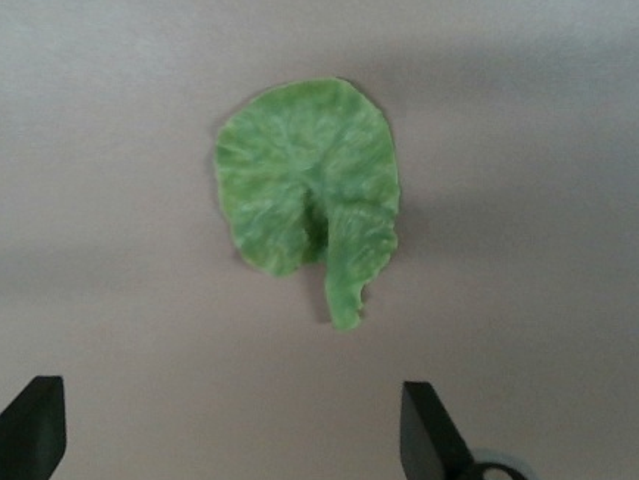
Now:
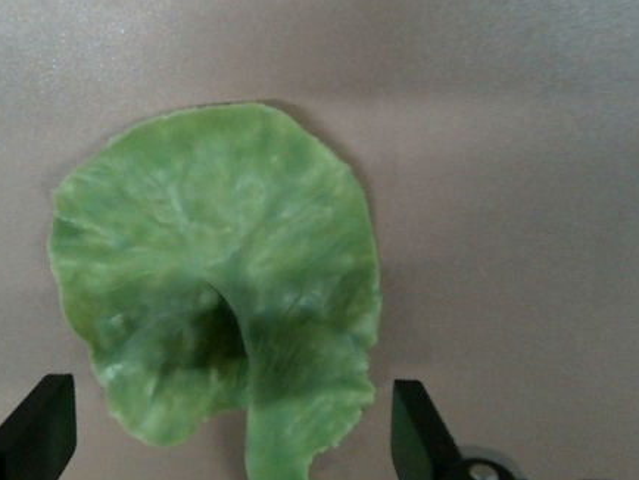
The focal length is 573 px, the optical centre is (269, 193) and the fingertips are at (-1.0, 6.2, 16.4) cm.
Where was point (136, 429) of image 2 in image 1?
[261, 266]
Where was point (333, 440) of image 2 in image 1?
[374, 273]
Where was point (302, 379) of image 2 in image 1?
[357, 233]
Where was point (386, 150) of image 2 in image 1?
[401, 104]
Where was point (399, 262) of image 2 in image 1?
[410, 169]
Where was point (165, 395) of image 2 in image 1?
[278, 247]
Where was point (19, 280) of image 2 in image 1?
[194, 183]
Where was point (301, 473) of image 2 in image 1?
[356, 295]
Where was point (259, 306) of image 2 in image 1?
[332, 192]
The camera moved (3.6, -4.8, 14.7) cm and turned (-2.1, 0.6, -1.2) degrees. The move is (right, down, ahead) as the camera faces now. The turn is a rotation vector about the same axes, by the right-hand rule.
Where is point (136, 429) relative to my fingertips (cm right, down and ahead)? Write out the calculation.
Same point in image 1: (261, 266)
Lens distortion: small
Corrected for the turn = (261, 266) rotated by (2.1, -0.6, 1.2) degrees = (254, 245)
Disparity in y = 245 − 429 = -184 px
Pixels from centre = 245 − 193 = 52 px
Depth = (focal length × move down − pixels from centre × move ahead) ÷ disparity = (573 × (-4.8) − 52 × 14.7) ÷ (-184) = (-2750.4 − 764.4) ÷ (-184) = -3514.8 ÷ (-184) = 19.1 cm
Right of the camera = (x − centre x) × depth ÷ focal length = (136 − 269) × 19.1 ÷ 573 = -4.4 cm
Down from the camera = (y − centre y) × depth ÷ focal length = (429 − 193) × 19.1 ÷ 573 = 7.9 cm
From the fingertips = (right, down, depth) − fingertips = (-4.4, 7.9, 19.1) − (-1.0, 6.2, 16.4) = (-3.4, 1.7, 2.7) cm
Between the fingers? no
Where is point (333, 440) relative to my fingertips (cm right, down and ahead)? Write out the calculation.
Same point in image 1: (374, 273)
Lens distortion: small
Corrected for the turn = (374, 273) rotated by (2.1, -0.6, 1.2) degrees = (366, 254)
Disparity in y = 254 − 440 = -186 px
Pixels from centre = 254 − 193 = 61 px
Depth = (focal length × move down − pixels from centre × move ahead) ÷ disparity = (573 × (-4.8) − 61 × 14.7) ÷ (-186) = (-2750.4 − 896.7) ÷ (-186) = -3647.1 ÷ (-186) = 19.6 cm
Right of the camera = (x − centre x) × depth ÷ focal length = (333 − 269) × 19.6 ÷ 573 = 2.2 cm
Down from the camera = (y − centre y) × depth ÷ focal length = (440 − 193) × 19.6 ÷ 573 = 8.4 cm
From the fingertips = (right, down, depth) − fingertips = (2.2, 8.4, 19.6) − (-1.0, 6.2, 16.4) = (3.2, 2.2, 3.2) cm
Between the fingers? no
